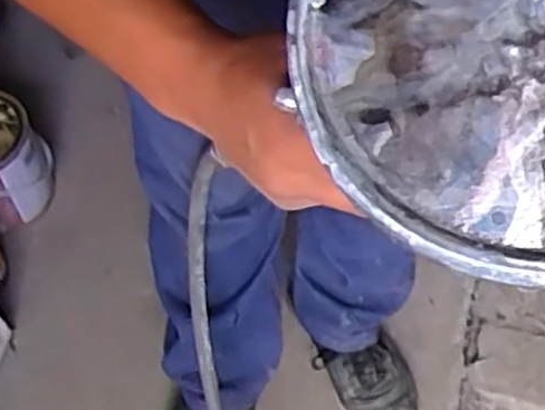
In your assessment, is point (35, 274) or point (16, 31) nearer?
point (35, 274)

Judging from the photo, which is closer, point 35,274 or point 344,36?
point 344,36

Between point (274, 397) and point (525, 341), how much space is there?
0.357m

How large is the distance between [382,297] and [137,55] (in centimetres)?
64.9

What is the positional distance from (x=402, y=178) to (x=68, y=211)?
3.696 ft

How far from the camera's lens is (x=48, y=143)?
126.7 cm

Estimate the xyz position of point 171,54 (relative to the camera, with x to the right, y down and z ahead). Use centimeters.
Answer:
(-5.0, -7.4, 39.5)

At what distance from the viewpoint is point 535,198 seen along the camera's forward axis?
0.470 ft

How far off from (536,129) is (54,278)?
3.538ft

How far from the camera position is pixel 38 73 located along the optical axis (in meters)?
1.353

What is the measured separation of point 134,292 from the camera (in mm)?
1172

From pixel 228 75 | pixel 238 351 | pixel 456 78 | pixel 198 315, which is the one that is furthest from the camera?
pixel 238 351

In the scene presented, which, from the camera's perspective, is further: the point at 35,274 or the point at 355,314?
the point at 35,274

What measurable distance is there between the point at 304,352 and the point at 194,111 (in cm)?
71.3

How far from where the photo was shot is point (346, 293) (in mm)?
979

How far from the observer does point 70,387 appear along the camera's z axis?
41.80 inches

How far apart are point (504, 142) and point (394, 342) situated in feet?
3.132

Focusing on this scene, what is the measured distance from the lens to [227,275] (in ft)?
2.756

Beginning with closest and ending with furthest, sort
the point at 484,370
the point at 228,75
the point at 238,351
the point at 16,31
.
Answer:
the point at 228,75
the point at 238,351
the point at 484,370
the point at 16,31

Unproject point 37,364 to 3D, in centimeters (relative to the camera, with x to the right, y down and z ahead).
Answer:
(-31.6, 21.5, 107.6)

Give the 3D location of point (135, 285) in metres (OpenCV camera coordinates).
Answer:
(-0.201, 0.118, 1.180)

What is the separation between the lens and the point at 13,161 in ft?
3.771

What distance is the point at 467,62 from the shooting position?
0.148 m
